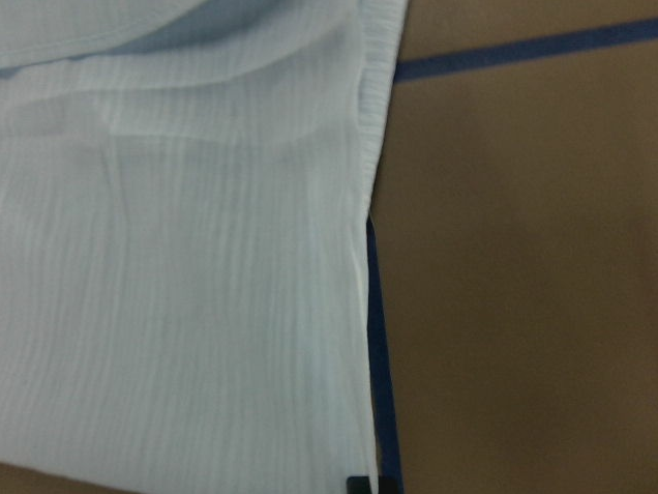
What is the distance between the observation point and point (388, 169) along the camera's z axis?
0.744 feet

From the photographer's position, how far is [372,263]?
8.93 inches

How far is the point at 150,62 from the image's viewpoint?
0.244m

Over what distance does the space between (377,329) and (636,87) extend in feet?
0.528

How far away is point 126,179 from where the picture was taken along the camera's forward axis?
24.4cm

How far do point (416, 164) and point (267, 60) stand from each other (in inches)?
3.52

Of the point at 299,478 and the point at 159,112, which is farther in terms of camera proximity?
the point at 159,112

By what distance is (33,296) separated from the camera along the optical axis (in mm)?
249

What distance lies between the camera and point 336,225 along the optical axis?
226 mm

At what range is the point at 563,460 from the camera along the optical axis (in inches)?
8.46

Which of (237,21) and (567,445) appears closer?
(567,445)

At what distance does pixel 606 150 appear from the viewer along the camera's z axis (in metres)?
0.215

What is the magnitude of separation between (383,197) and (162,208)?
110 mm

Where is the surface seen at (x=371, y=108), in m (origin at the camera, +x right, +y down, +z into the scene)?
(0.020, -0.066, 0.228)

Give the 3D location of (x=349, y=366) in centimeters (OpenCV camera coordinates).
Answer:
(0.9, 5.4, 21.8)

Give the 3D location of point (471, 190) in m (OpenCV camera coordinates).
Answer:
(0.066, -0.026, 0.222)

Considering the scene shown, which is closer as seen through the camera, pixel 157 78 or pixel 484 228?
pixel 484 228

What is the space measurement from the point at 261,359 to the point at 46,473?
130 millimetres

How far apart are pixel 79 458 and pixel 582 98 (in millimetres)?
299

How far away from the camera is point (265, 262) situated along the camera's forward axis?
0.763ft

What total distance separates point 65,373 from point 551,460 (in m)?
0.239
